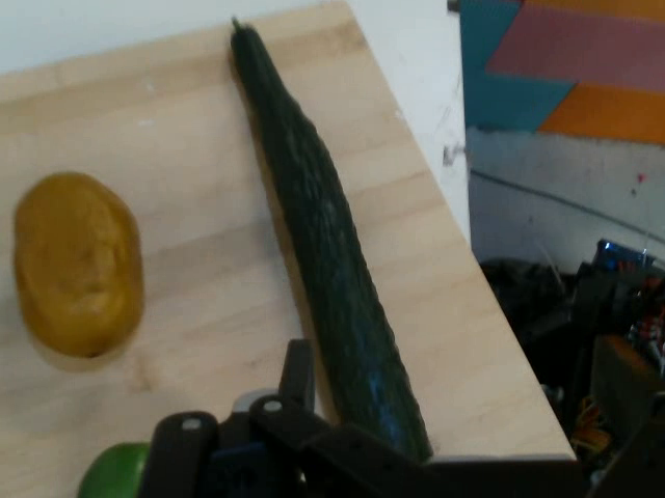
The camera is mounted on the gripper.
What's the camera's distance to the cucumber @ x=333, y=281? Answer in a sentence.

The depth of the cucumber @ x=333, y=281 is 317 mm.

Any idea how far the surface at x=272, y=118 is from the pepper @ x=109, y=473? Answer in a sentence.

distance from the surface at x=272, y=118 to the pepper @ x=109, y=473 is roughly 201 mm

distance from the surface at x=72, y=67 to the cucumber @ x=333, y=281? Answer in a sentence.

distance from the surface at x=72, y=67 to the cucumber @ x=333, y=281 is roughly 213 mm

what is distance between the surface at x=335, y=129 and the potato @ x=78, y=266
Answer in a sentence.

Measured point to point, the surface at x=335, y=129 and the potato @ x=78, y=266 are 178 mm apart.

So how far away from us is the pepper @ x=109, y=473 in this picture? Answer in a sentence.

The pepper @ x=109, y=473 sits 254 mm from the camera.

The surface at x=72, y=67 or the potato @ x=78, y=266, farther from camera? Answer in a sentence.

Looking at the surface at x=72, y=67 and the potato @ x=78, y=266, the one further back is the surface at x=72, y=67.

